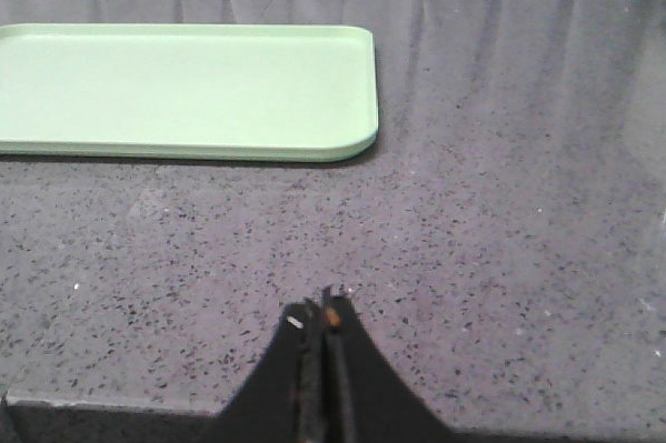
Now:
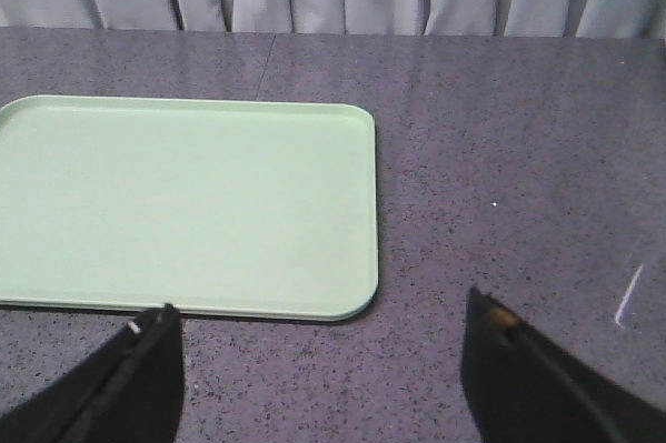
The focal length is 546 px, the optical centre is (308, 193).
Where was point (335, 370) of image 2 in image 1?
[329, 198]
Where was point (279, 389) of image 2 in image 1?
[264, 211]
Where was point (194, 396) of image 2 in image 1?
[163, 217]
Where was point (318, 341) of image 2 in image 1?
[310, 179]
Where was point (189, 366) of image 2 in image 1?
[159, 197]
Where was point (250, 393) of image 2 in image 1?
[230, 215]
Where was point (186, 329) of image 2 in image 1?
[159, 172]
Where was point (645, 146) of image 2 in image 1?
[660, 54]
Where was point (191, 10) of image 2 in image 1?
out of view
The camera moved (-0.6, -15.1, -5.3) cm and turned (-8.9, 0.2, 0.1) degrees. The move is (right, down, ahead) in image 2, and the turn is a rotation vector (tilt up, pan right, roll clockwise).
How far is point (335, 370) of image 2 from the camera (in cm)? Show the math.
Same point in image 1: (329, 198)
Lens distortion: small
With the camera's turn undone = (329, 198) rotated by (8.9, -0.2, -0.1) degrees = (327, 113)
Disparity in y = 113 - 370 = -257 px
Pixels from centre = 113 - 193 = -80 px
Depth = (focal length * move down - pixels from centre * move ahead) / disparity = (546 * (-15.1) - (-80) * (-5.3)) / (-257) = (-8244.6 - 424) / (-257) = -8668.6 / (-257) = 33.7 cm
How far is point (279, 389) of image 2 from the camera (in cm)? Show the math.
Same point in image 1: (264, 211)
Lens distortion: small
With the camera's turn undone = (264, 211) rotated by (8.9, -0.2, -0.1) degrees = (262, 126)
Disparity in y = 126 - 389 = -263 px
Pixels from centre = 126 - 193 = -67 px
Depth = (focal length * move down - pixels from centre * move ahead) / disparity = (546 * (-15.1) - (-67) * (-5.3)) / (-263) = (-8244.6 - 355.1) / (-263) = -8599.7 / (-263) = 32.7 cm
